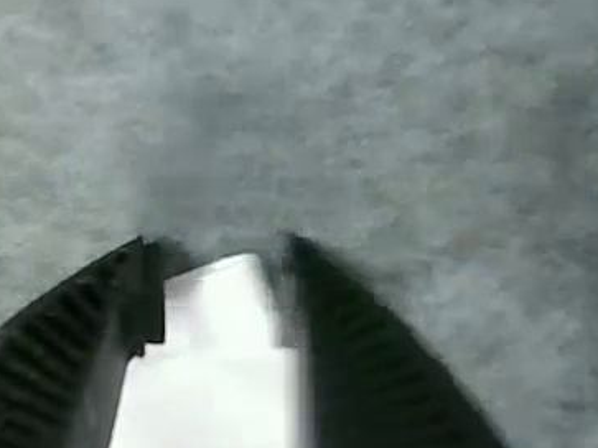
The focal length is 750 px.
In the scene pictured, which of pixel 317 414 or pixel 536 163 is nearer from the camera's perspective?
pixel 317 414

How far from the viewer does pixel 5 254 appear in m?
0.13

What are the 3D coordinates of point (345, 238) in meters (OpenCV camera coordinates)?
(0.008, 0.002, 0.131)

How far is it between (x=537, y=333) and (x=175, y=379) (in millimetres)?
65

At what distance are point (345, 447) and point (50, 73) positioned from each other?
0.07 meters

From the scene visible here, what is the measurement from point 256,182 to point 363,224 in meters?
0.02

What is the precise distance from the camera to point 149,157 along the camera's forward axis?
123 mm

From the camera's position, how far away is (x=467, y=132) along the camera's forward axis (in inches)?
4.85

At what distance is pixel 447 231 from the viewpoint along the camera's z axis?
131 mm

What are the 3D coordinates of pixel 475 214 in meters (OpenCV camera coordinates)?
(0.029, -0.002, 0.130)

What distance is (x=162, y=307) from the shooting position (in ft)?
0.42

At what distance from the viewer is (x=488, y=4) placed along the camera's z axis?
11.4 centimetres

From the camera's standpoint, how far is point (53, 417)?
3.64 inches

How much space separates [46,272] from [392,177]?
6.4 centimetres

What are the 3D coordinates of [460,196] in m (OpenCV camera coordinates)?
(0.026, -0.005, 0.128)

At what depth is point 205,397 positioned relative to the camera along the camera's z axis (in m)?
0.14

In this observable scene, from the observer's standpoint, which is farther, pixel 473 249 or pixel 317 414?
pixel 473 249

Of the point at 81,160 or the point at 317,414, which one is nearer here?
the point at 317,414

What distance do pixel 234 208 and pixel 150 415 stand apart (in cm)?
4.6

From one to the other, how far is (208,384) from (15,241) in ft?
0.14

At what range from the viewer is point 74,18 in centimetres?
11.2
